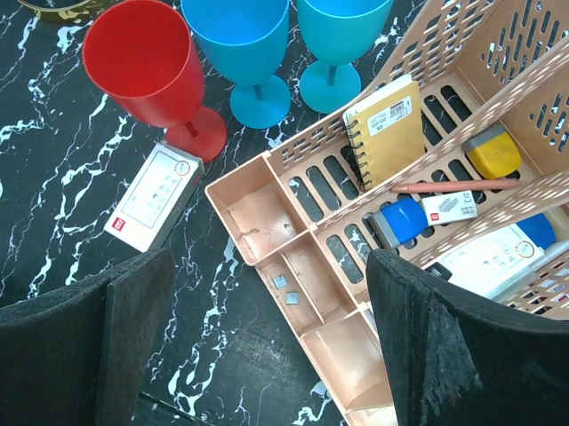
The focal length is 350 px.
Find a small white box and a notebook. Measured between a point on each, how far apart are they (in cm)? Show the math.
Small white box: at (145, 216), depth ≈ 37.1 cm
Notebook: at (384, 128), depth ≈ 34.5 cm
Offset in the image plane ≈ 26.2 cm
Depth offset = 37.1 - 34.5 = 2.6 cm
Distance = sqrt(offset in the image plane^2 + depth offset^2) = sqrt(26.2^2 + 2.6^2) = 26.3 cm
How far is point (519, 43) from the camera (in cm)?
31.7
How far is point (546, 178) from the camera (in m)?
0.35
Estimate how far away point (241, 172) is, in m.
0.33
